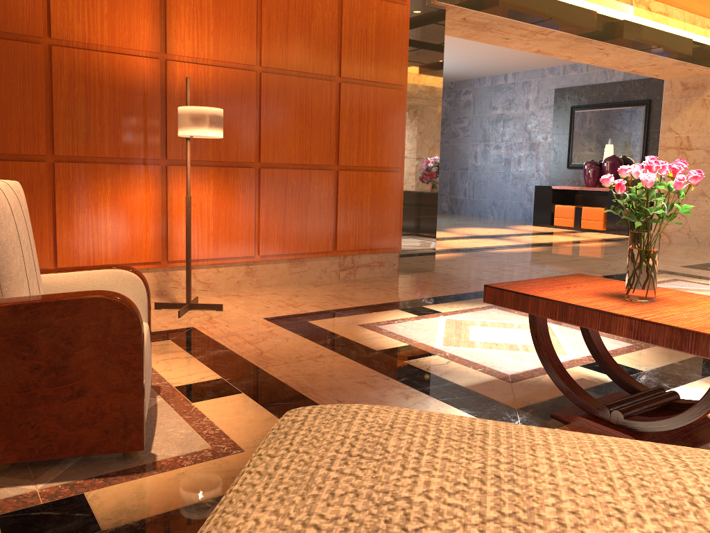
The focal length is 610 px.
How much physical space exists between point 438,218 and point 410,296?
9683mm

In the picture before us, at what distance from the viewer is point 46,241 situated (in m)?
4.36

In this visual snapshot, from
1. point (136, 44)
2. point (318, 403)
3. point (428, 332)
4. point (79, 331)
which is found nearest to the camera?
point (79, 331)

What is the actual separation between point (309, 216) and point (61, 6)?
2.52 meters

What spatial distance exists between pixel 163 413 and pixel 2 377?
0.74m

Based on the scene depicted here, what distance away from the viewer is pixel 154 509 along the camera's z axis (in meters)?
1.86

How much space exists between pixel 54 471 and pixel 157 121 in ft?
10.4

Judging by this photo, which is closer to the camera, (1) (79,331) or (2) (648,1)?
(1) (79,331)

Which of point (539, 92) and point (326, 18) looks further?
point (539, 92)

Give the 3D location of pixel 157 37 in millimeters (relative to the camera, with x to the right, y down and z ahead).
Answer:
(-1492, -1542, 4646)

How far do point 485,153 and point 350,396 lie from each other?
43.3 ft

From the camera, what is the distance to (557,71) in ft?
44.1

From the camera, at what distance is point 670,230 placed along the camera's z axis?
10.5 metres

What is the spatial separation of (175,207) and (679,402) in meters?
3.71

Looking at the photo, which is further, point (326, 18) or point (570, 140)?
point (570, 140)

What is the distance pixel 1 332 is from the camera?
198 cm

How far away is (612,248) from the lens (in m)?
9.22

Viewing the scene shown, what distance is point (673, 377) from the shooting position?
3.25 meters

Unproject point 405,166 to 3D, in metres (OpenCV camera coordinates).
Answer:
(0.51, -0.76, 6.21)

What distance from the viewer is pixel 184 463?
2152 millimetres

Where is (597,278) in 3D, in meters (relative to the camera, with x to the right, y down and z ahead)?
(1.22, 0.18, 3.08)

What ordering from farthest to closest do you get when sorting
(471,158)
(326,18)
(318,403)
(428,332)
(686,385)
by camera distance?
(471,158) → (326,18) → (428,332) → (686,385) → (318,403)

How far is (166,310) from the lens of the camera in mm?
4453
